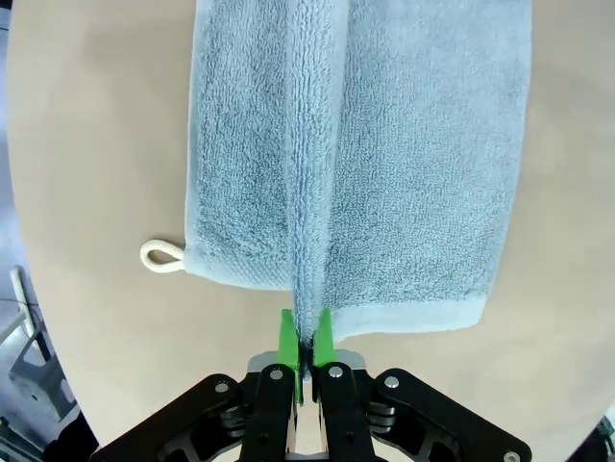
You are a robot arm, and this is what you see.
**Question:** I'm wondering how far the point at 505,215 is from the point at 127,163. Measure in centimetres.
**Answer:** Close to 22.0cm.

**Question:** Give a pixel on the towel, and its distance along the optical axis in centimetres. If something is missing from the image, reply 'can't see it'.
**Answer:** 384,154, 16.4cm

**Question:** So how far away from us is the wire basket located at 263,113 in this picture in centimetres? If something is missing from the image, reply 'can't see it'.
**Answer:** can't see it

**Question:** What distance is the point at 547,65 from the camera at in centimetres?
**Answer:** It's about 14.5cm away.

